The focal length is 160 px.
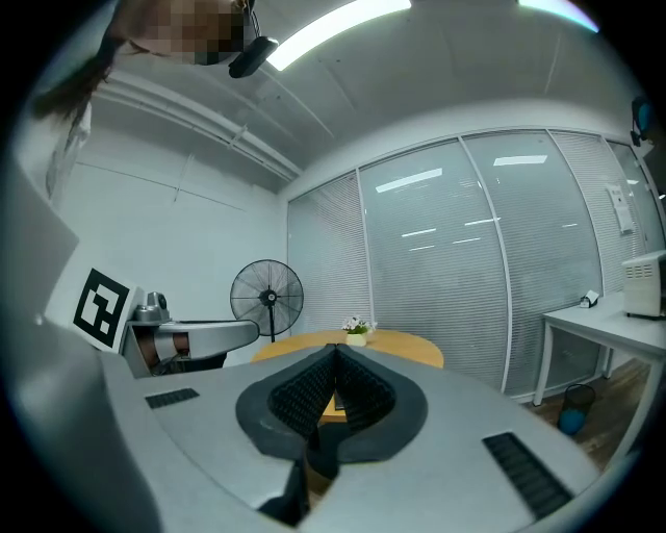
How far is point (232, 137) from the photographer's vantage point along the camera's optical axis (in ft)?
4.171

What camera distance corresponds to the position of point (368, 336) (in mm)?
1035

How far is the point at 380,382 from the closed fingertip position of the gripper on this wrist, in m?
0.056

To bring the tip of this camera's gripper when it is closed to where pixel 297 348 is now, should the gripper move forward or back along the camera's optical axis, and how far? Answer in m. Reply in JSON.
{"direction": "forward", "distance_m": 0.755}

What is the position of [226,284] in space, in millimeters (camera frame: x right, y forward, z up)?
(-1171, 1483, -193)

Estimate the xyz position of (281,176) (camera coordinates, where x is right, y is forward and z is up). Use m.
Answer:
(-0.784, 2.028, 1.306)

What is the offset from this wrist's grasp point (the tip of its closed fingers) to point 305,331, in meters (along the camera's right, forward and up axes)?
(-0.342, 1.612, -0.694)

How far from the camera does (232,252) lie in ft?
5.218

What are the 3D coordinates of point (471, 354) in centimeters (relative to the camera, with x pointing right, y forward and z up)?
(103.4, 87.8, -66.7)

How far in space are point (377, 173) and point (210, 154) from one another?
2.065 metres

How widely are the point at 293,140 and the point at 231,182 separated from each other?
1150 mm

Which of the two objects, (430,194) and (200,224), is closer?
(430,194)

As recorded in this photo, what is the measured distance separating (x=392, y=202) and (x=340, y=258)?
2.427 ft

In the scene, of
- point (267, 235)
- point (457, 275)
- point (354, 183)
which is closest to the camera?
point (457, 275)

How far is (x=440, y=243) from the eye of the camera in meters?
1.111

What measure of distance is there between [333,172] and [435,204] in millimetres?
1234

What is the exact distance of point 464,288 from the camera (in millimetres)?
983

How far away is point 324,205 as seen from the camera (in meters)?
1.786

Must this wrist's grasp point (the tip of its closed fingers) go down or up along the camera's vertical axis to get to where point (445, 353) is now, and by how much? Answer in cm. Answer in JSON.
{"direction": "down", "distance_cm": 62.3}

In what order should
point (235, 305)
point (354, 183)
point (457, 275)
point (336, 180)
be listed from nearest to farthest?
point (457, 275) → point (235, 305) → point (354, 183) → point (336, 180)

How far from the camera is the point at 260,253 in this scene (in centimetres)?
188.2

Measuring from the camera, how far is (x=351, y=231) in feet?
5.100

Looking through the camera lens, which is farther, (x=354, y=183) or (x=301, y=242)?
(x=301, y=242)

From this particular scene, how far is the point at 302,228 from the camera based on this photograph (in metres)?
1.926

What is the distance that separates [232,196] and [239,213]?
0.837 feet

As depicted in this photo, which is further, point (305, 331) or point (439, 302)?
point (305, 331)

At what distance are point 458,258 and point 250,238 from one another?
2.161m
